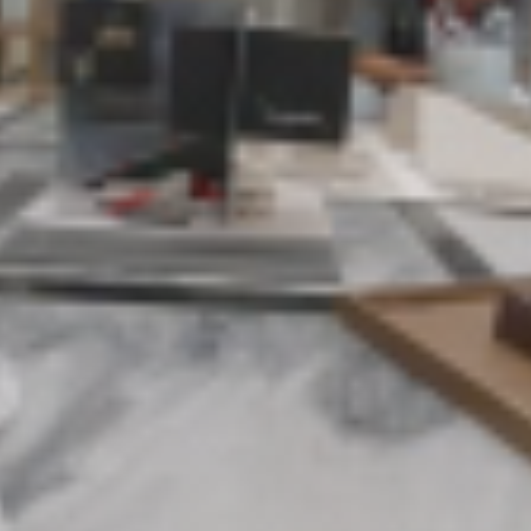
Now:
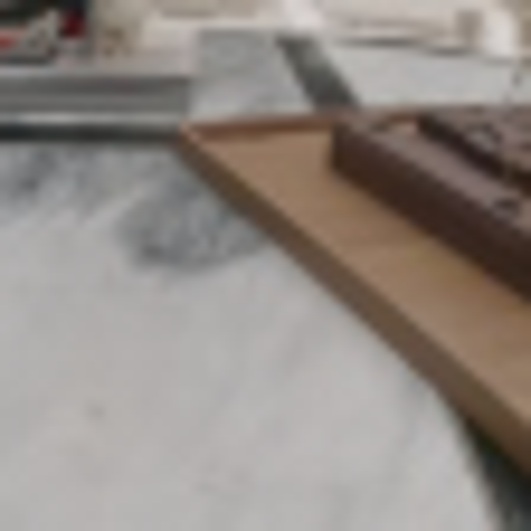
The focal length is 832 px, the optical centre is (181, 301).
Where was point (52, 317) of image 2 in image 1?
[272, 486]
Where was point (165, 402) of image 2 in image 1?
out of view
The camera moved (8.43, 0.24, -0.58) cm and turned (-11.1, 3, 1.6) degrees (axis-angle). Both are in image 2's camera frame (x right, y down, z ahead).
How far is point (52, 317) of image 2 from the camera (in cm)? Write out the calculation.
Match in image 1: (272, 486)
Lens distortion: small
Without the rotation = (272, 486) rotated by (11.1, -3, -1.6) degrees = (229, 319)
Parallax in x = 229 − 52 = 177 px
Pixels from centre = 229 − 181 = 48 px
Depth = (focal length × move right − pixels from centre × move ahead) / parallax = (832 × 8.43 − 48 × (-0.58)) / 177 = (7013.76 − (-27.84)) / 177 = 7041.6 / 177 = 39.8 cm
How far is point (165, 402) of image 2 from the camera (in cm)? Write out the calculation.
Match in image 1: out of view, so can't triangulate
Depth by eye ≈ 33.8 cm
